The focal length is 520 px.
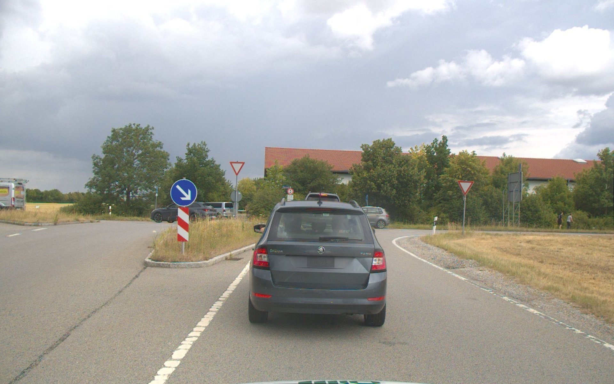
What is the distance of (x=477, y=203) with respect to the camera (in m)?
50.3

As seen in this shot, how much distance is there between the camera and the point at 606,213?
176ft

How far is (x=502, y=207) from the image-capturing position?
50.2 metres

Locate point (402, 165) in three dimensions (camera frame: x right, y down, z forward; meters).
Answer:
(8.77, -2.18, 50.24)

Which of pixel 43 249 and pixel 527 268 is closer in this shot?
pixel 527 268

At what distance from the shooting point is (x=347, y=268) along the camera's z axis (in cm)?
557

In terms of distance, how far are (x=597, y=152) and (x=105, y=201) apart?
50.5 metres

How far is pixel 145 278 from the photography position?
9.37 meters

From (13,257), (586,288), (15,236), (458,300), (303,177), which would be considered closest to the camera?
(458,300)

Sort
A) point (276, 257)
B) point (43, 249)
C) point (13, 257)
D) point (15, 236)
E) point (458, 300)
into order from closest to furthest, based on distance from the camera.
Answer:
point (276, 257) < point (458, 300) < point (13, 257) < point (43, 249) < point (15, 236)

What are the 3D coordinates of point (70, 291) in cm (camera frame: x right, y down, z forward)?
(-379, 153, 809)

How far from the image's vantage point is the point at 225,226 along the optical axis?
21149mm

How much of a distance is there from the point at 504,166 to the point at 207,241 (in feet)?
168

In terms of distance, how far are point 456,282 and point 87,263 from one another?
7806 mm

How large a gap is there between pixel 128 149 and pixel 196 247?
4067 cm

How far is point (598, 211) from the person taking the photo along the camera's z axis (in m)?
54.7

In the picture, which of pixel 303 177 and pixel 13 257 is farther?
pixel 303 177

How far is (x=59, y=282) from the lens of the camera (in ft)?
28.8

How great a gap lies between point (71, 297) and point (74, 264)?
3727mm

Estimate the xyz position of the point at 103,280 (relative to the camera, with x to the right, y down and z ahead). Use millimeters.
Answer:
(-3701, 1549, 9151)

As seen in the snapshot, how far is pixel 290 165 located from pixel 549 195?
28.2 meters

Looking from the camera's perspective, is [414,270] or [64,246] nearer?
[414,270]

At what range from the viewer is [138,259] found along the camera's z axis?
39.7 ft
